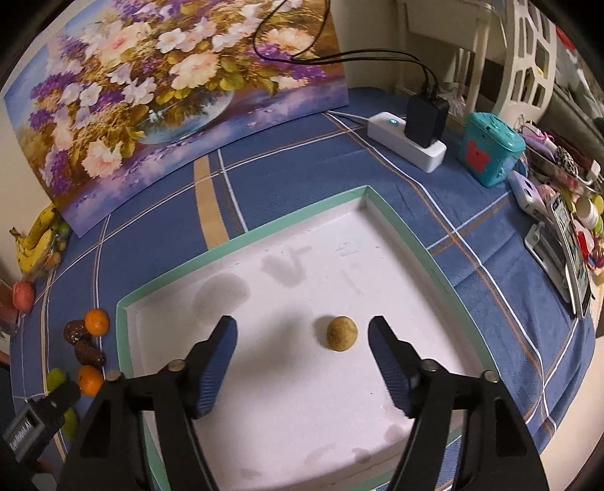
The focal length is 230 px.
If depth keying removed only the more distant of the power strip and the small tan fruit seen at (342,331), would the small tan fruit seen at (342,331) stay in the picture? Yes
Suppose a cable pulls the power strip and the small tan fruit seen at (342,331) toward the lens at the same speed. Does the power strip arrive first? No
